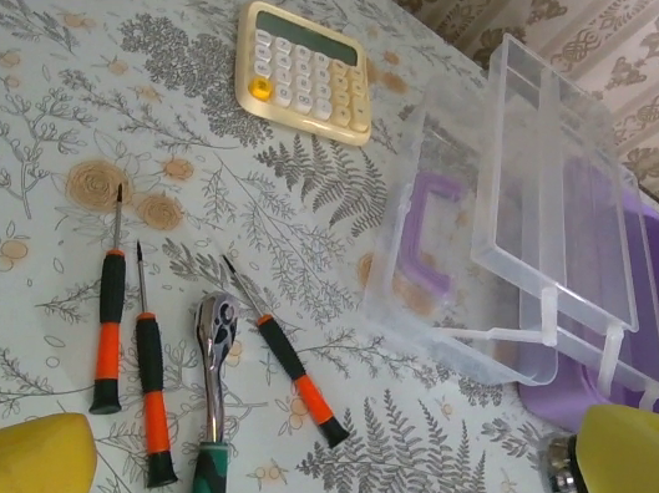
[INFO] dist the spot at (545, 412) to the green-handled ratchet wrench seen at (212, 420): 28 centimetres
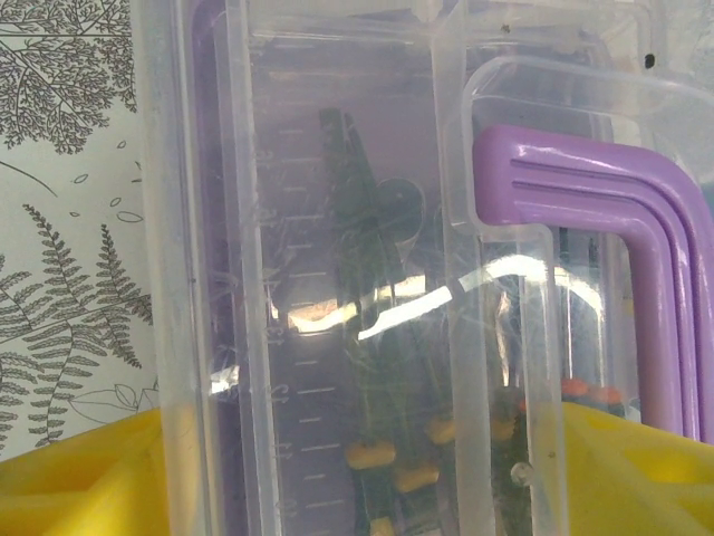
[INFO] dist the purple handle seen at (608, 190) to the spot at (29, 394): 22 centimetres
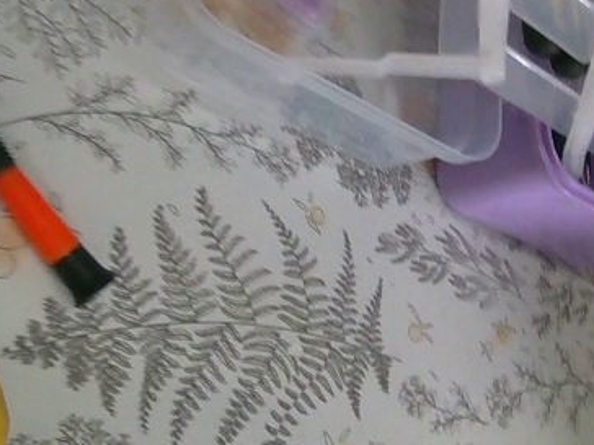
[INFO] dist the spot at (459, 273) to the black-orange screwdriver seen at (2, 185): 22 centimetres
